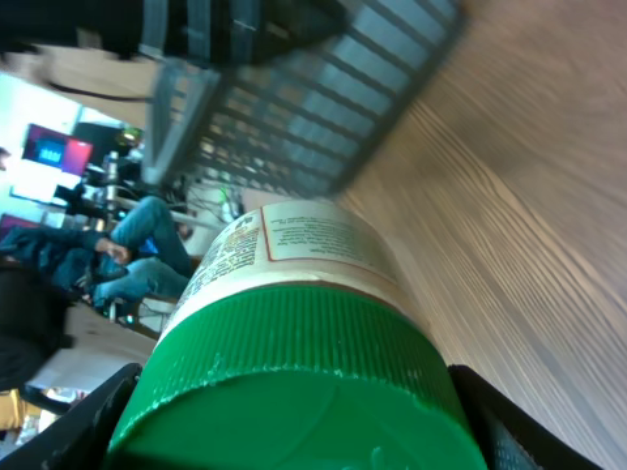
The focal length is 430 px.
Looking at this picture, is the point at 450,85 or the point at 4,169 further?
the point at 4,169

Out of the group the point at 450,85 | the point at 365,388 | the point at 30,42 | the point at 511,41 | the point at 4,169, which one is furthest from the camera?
the point at 4,169

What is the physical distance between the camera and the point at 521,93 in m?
0.454

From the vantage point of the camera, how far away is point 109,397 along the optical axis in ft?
0.241

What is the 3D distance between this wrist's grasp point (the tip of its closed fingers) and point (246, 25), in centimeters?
21.8

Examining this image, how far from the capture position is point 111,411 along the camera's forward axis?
7.2 centimetres

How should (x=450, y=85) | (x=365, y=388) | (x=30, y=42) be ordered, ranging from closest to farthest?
(x=365, y=388) < (x=30, y=42) < (x=450, y=85)

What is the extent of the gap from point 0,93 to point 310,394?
408.7 centimetres

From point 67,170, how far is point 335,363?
4.050 metres

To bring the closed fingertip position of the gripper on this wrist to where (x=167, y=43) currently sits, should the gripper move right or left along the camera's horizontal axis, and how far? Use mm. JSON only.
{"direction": "left", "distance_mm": 88}

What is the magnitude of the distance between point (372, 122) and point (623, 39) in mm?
283

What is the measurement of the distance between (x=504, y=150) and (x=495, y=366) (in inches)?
8.74

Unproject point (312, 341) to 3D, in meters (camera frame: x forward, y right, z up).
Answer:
(0.066, 0.000, -0.017)

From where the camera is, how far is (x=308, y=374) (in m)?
0.061

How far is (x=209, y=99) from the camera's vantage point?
0.465 m

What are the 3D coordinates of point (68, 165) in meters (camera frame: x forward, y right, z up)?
(3.495, -2.047, 0.585)

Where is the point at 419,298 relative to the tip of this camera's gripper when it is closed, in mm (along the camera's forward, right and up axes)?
(395, 124, -38)

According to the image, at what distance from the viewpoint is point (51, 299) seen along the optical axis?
1.191ft

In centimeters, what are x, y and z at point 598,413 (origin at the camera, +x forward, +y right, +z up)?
(32.6, 22.0, -13.7)

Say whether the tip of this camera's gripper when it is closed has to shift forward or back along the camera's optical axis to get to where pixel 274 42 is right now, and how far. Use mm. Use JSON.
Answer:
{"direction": "forward", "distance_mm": 156}

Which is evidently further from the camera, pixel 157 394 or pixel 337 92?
pixel 337 92

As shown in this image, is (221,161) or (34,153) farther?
(34,153)

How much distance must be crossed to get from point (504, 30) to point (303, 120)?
10.18 inches

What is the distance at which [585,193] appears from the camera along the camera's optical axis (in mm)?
376

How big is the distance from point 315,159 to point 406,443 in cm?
54.5

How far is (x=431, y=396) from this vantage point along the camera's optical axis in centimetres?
6.6

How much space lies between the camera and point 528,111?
441 mm
